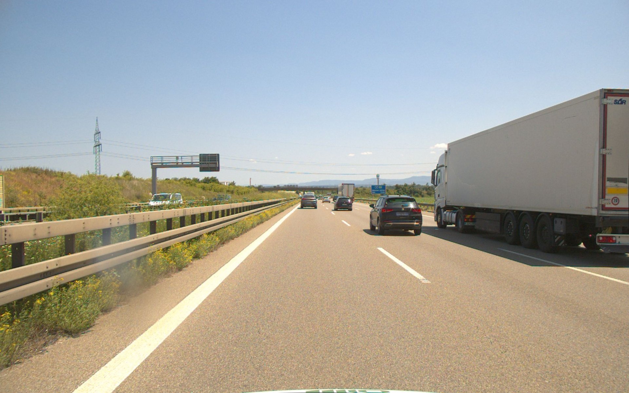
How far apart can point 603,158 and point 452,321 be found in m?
7.85

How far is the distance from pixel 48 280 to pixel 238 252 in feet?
28.7

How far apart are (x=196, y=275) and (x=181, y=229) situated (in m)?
3.93

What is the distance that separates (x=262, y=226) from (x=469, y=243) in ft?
39.3

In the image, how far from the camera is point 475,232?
22.1 m

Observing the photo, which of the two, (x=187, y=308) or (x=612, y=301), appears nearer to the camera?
(x=187, y=308)

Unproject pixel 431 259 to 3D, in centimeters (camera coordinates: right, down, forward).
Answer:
(287, 162, 1359)

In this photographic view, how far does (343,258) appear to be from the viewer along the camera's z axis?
1361cm

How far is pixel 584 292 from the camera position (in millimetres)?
8968

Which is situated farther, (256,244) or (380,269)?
(256,244)

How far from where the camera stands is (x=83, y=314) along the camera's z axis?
19.4 ft

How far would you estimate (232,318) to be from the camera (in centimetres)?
679

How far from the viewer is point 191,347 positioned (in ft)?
17.6

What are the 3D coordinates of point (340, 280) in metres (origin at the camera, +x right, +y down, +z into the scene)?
(0.39, 1.56, 9.89)

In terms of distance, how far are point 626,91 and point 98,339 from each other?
11.5 metres

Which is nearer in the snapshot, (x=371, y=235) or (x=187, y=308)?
(x=187, y=308)

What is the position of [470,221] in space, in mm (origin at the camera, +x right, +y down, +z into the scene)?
(6487, 1159, 22718)

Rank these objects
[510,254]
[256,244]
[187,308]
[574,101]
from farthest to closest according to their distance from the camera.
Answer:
[256,244], [510,254], [574,101], [187,308]

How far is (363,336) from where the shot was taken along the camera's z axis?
5945mm

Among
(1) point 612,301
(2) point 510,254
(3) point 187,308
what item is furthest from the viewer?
(2) point 510,254

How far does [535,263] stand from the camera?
12.8 m

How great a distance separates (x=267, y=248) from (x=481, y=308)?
9455 mm

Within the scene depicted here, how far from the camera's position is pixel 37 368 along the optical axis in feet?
15.6
